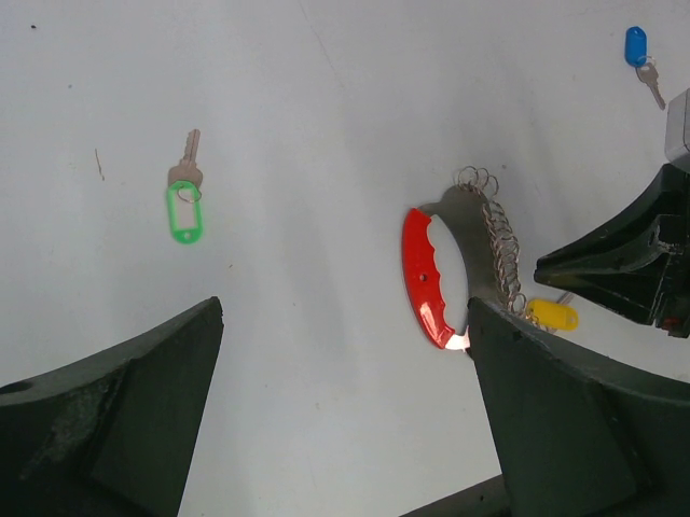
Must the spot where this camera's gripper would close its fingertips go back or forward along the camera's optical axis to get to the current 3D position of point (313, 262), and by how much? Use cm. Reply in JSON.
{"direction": "forward", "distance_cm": 18.7}

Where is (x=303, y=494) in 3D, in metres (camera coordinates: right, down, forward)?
(-0.033, 0.170, 0.306)

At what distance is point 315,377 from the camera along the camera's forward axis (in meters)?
0.32

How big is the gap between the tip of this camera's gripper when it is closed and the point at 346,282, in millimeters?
190

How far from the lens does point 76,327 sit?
11.58 inches

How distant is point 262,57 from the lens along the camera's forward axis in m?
0.36

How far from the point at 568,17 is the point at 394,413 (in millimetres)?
434

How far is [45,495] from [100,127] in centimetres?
32.4

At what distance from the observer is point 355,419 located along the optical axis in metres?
0.32

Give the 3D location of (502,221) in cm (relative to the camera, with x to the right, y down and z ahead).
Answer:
(13.8, -3.6, 37.7)

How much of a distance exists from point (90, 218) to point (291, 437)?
221 millimetres

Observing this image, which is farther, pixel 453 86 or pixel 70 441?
pixel 453 86

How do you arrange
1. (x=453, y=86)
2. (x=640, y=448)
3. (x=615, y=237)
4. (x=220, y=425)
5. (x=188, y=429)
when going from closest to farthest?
(x=640, y=448) < (x=188, y=429) < (x=615, y=237) < (x=220, y=425) < (x=453, y=86)

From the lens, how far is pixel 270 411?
12.24 inches

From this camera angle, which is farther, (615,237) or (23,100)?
(23,100)

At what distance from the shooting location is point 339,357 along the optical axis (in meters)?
0.33

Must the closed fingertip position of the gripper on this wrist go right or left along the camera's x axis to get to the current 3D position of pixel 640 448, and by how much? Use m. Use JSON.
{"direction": "right", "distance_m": 0.046}

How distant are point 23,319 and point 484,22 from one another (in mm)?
471

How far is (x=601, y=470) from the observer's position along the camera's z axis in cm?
7.3

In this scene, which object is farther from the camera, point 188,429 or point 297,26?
point 297,26

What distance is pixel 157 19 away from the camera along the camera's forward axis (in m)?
0.35

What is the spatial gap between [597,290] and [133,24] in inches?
16.49

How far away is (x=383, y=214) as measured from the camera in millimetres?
356

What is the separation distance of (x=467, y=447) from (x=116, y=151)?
0.36m

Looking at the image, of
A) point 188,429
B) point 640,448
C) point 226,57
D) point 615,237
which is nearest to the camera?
point 640,448

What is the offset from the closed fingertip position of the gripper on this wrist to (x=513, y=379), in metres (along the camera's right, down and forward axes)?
(0.045, 0.013, -0.039)

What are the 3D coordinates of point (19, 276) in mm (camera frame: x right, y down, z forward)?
(-231, 10, 293)
